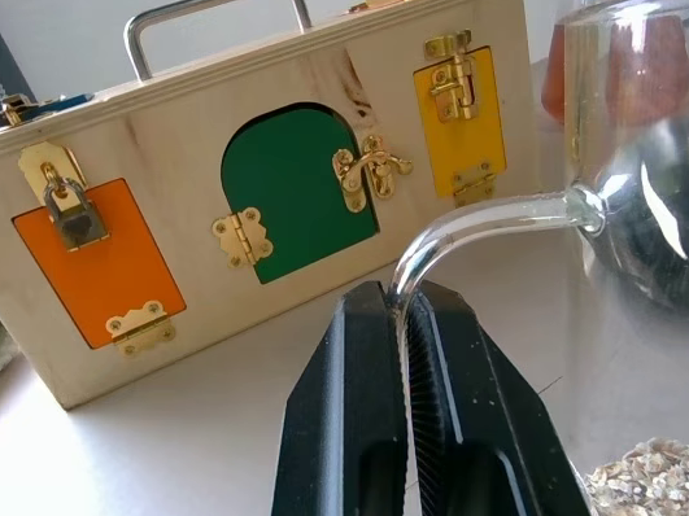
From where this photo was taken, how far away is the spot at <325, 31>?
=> I'd estimate 0.229 m.
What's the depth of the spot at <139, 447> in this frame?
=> About 0.209 m from the camera.
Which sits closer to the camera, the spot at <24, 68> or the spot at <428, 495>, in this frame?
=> Going with the spot at <428, 495>.
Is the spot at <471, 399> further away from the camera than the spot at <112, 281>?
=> No.
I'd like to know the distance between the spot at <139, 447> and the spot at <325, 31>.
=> approx 0.196 m
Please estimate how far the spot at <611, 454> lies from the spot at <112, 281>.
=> Estimated: 0.205 m.
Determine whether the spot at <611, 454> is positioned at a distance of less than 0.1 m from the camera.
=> No.
